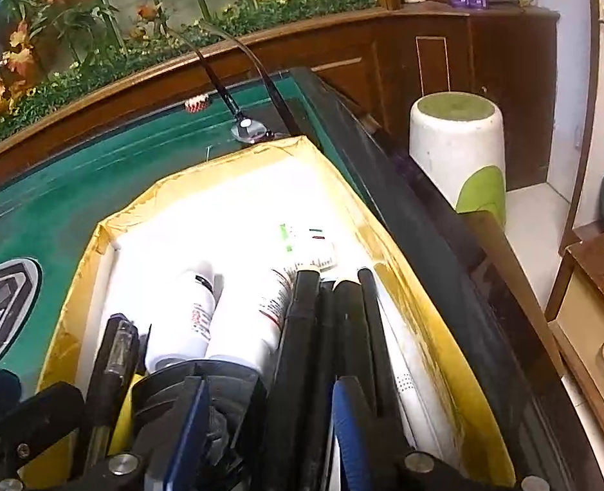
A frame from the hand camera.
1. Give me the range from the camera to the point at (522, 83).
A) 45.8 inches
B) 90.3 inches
A)
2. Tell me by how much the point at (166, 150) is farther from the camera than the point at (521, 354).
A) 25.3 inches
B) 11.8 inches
B)
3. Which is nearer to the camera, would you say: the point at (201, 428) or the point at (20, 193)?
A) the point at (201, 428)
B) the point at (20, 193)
A)
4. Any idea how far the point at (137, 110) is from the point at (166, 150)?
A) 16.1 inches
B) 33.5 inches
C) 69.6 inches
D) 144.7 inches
B)
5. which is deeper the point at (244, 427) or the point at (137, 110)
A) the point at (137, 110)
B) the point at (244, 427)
A)
